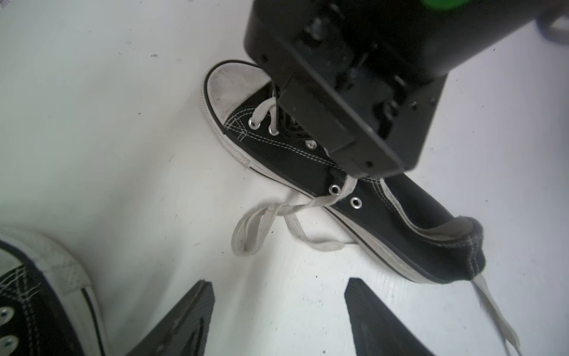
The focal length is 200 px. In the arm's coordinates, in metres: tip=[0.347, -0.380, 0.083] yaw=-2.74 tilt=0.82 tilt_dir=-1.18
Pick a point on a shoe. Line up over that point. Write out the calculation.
Shoe: at (50, 316)
Spot straight below the gripper: (280, 274)
Error right in the image ≈ -0.136 m
Error up in the image ≈ -0.018 m
Image right, in the arm's axes = (cos(yaw), sin(yaw)) = (cos(-2.74), sin(-2.74)) = (-0.920, -0.391)
Image up, in the arm's axes = (-sin(yaw), cos(yaw)) = (0.391, -0.920)
Move = error right × image right + error up × image up = -0.136 × (-0.920, -0.391) + (-0.018) × (0.391, -0.920) = (0.118, 0.070) m
Target = tip + move = (0.347, -0.380) + (0.118, 0.070) = (0.465, -0.310) m
Length of the move = √(0.118² + 0.070²) = 0.137 m
Lined up already (within 0.02 m)? 0.137 ≥ 0.02, so no
